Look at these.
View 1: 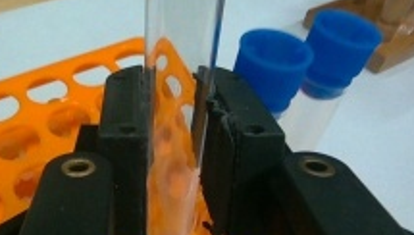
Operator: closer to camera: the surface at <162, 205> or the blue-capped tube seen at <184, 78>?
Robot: the blue-capped tube seen at <184, 78>
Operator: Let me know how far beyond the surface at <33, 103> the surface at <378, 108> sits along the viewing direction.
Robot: 11.1 cm
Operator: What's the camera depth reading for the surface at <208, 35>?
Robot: 6.5 cm
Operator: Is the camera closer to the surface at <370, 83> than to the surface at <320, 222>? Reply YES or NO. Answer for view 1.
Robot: NO
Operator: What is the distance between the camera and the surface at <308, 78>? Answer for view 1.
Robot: 11.5 cm
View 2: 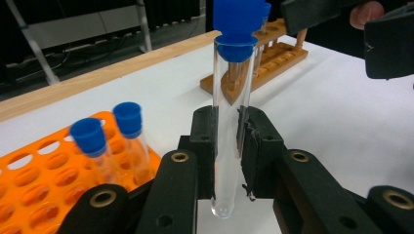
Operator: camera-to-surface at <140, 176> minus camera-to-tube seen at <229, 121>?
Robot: 9.1 cm
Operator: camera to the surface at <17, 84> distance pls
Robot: 149.0 cm
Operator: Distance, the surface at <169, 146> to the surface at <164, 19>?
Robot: 235.5 cm
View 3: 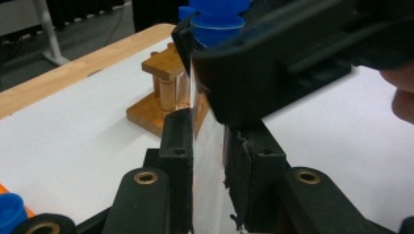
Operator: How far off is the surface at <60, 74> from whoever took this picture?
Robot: 45.0 cm
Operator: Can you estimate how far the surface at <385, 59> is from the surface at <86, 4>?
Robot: 256.2 cm
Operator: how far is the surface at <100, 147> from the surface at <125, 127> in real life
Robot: 4.0 cm
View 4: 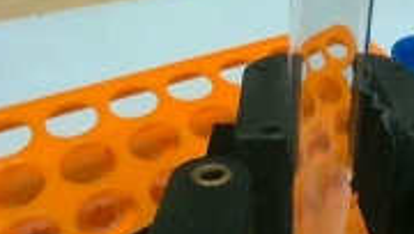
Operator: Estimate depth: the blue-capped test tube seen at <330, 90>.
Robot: 7.4 cm
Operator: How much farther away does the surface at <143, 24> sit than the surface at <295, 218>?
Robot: 22.5 cm
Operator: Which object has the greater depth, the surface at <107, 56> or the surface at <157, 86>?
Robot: the surface at <107, 56>
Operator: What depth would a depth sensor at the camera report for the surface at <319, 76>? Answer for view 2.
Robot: 38.6 cm
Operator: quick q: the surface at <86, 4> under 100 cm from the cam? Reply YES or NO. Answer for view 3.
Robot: NO
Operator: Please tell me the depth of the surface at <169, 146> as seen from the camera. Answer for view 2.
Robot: 25.9 cm
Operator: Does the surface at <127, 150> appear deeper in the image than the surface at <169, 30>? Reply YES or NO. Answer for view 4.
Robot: NO
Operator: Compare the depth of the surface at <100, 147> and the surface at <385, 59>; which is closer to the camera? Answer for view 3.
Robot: the surface at <385, 59>
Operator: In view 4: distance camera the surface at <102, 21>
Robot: 31.9 cm
